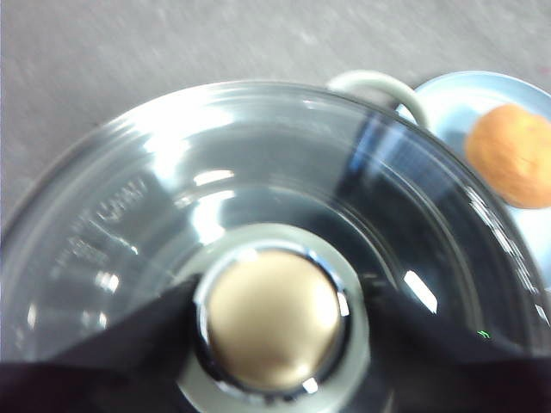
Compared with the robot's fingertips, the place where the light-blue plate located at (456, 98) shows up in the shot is higher.
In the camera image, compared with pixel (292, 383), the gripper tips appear higher.
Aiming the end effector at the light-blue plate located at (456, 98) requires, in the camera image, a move up.
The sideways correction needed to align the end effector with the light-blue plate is 159 mm to the right.
